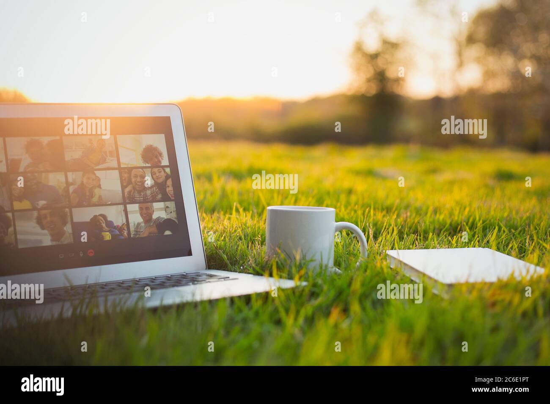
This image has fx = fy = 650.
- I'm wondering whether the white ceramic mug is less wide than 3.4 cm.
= nope
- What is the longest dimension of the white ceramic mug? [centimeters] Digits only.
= 12.0
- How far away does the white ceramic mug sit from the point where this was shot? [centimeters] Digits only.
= 77.4
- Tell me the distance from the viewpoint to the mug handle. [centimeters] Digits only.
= 80.8
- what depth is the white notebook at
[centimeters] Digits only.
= 74.3
